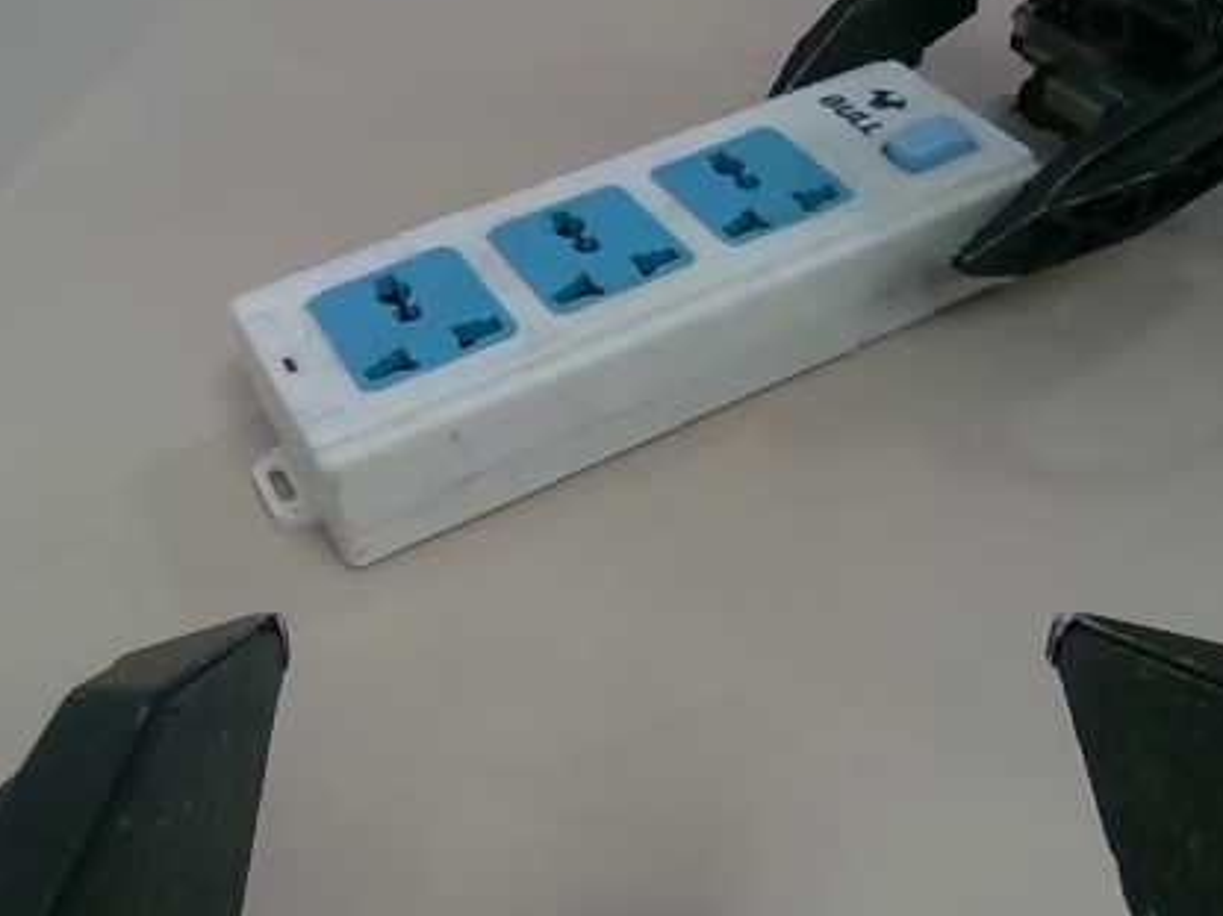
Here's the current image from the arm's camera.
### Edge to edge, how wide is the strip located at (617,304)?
about 60 mm

